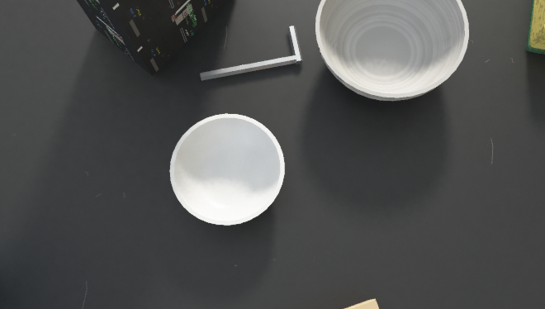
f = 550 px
Along the camera's viewing axis, the hex key @ (x=261, y=64) is forty-four centimetres out.
The bowl @ (x=391, y=30) appears at a camera distance of forty-five centimetres.
The nearer to the camera, of the point at (x=274, y=195) and the point at (x=373, y=5), is the point at (x=274, y=195).
From the hex key @ (x=261, y=64) to the bowl @ (x=391, y=30) it is eleven centimetres.
The distance between the lens and the point at (x=427, y=116) is forty-three centimetres.
The depth at the point at (x=224, y=130) is forty-two centimetres.
